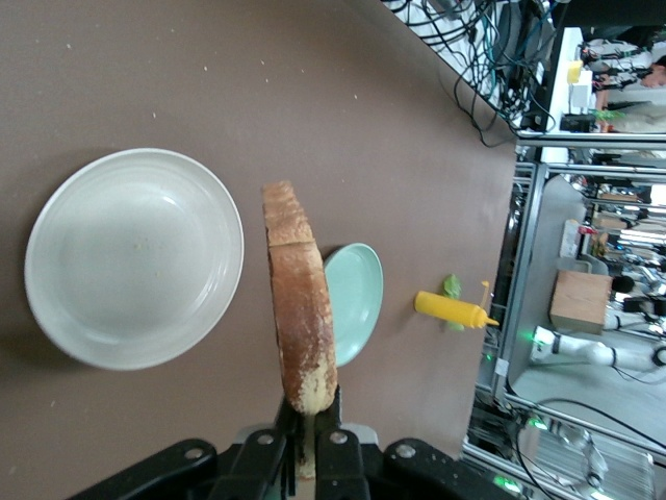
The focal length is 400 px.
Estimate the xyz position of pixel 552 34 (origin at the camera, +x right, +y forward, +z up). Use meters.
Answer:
(0.629, 1.167, 0.641)

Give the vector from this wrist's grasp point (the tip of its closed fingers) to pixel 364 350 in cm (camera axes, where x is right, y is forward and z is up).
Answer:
(6.5, 60.9, -12.1)

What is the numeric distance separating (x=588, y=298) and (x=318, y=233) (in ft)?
9.751

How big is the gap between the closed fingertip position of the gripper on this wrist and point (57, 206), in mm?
262

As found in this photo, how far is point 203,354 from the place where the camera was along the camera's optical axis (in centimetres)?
45.8

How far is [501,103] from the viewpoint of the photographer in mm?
1161

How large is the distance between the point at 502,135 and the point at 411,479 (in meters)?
1.310

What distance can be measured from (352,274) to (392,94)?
0.315 meters

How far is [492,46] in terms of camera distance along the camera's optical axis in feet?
3.192

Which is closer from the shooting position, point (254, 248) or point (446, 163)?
point (254, 248)

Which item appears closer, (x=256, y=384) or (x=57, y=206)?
(x=57, y=206)

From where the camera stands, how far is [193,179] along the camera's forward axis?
0.392m

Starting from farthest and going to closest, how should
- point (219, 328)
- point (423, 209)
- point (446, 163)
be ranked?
point (446, 163), point (423, 209), point (219, 328)

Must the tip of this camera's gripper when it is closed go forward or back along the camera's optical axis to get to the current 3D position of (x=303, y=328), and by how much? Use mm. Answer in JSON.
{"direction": "back", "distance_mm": 41}

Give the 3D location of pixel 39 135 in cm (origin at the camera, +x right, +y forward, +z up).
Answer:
(-22.1, 29.8, 8.8)

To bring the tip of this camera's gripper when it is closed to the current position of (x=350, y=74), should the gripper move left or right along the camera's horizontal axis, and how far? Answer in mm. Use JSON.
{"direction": "right", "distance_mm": 30}

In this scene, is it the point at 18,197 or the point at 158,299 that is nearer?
the point at 18,197

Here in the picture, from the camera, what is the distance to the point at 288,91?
1.616 ft

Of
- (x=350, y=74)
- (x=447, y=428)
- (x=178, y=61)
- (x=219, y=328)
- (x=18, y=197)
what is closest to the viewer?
(x=18, y=197)

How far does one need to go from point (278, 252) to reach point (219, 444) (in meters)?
0.458

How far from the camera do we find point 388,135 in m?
0.701

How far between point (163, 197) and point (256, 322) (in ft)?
0.682

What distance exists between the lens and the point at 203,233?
41.6 centimetres

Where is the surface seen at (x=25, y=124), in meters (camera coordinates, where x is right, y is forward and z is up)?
(-0.226, 0.290, 0.094)

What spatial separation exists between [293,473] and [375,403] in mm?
774

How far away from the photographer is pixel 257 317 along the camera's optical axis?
51.8 cm

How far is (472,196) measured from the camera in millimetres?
1126
